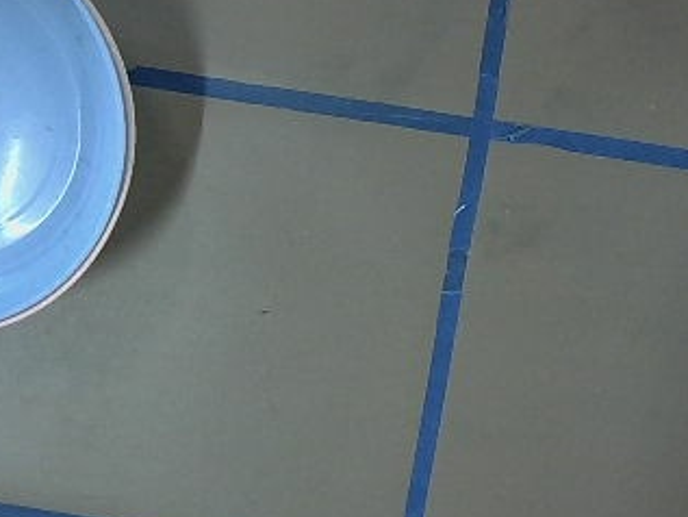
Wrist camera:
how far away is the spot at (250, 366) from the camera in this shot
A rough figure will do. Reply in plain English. Around 0.53 m.
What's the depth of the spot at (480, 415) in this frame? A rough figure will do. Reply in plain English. The spot at (480, 415) sits about 0.53 m away.
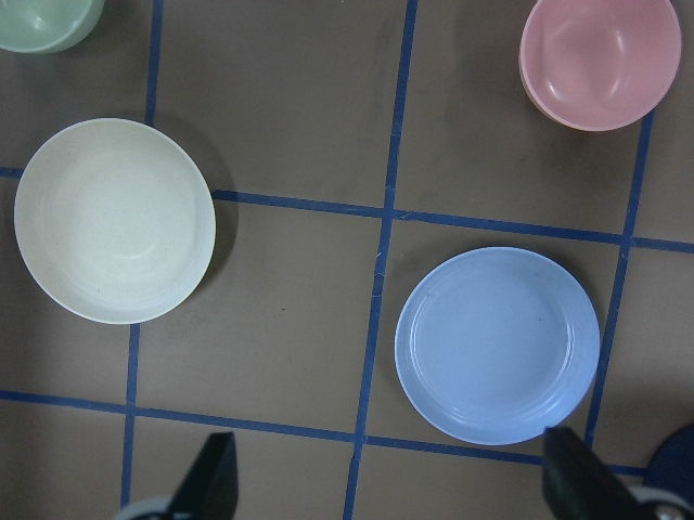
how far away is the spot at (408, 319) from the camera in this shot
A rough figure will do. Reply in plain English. Around 0.51 m.
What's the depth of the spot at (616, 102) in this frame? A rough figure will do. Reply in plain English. The spot at (616, 102) sits about 0.46 m away.
